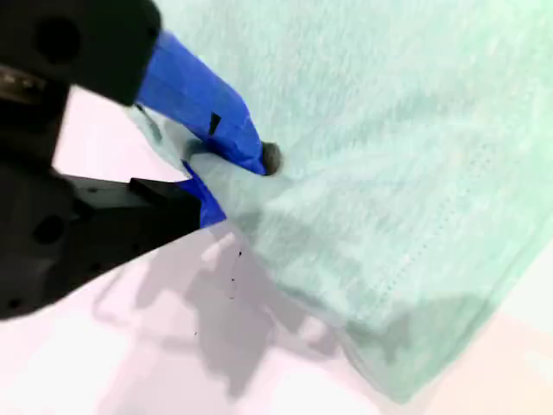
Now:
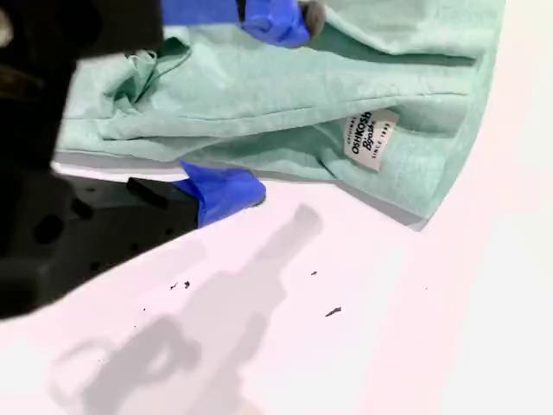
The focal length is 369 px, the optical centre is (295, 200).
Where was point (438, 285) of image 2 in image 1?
out of view
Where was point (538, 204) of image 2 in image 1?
out of view
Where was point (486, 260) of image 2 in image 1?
out of view
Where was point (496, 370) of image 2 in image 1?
out of view
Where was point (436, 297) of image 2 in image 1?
out of view
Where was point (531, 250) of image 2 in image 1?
out of view
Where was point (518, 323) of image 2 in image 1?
out of view
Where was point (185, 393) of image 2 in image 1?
out of view
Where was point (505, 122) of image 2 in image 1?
out of view
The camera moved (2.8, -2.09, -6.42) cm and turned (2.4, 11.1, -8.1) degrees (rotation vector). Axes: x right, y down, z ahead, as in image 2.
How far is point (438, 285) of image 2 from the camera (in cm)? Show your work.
Match in image 1: out of view, so can't triangulate
Depth by eye ≈ 13.6 cm
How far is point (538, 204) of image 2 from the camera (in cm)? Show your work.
Match in image 1: out of view, so can't triangulate
Depth by eye ≈ 13.8 cm
